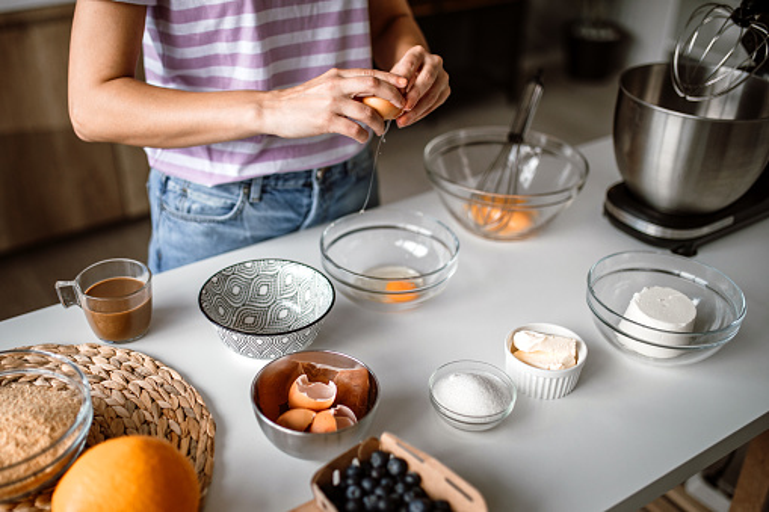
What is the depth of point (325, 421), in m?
0.808
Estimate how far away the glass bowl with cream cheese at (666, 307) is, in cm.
103.9
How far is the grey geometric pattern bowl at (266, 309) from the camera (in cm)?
105.1
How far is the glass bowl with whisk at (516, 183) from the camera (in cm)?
139.2
